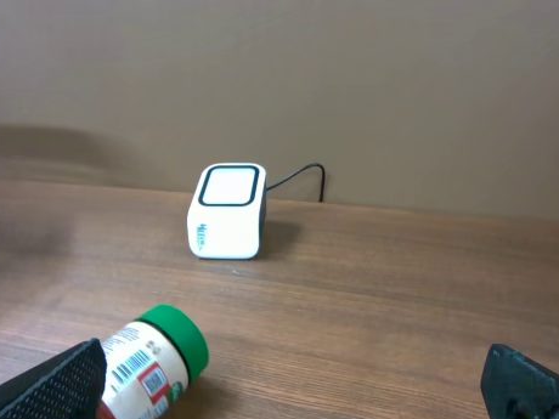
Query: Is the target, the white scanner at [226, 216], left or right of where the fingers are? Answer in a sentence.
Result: Aligning the TCP with the white scanner at [226, 216] requires a shift to the left.
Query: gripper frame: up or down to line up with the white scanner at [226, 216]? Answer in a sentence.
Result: For pointing at the white scanner at [226, 216], the required vertical shift in the gripper frame is down.
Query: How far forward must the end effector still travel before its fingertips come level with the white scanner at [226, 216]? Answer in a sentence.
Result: The forward offset of the white scanner at [226, 216] from the gripper's fingertips along the approach axis is 361 millimetres.
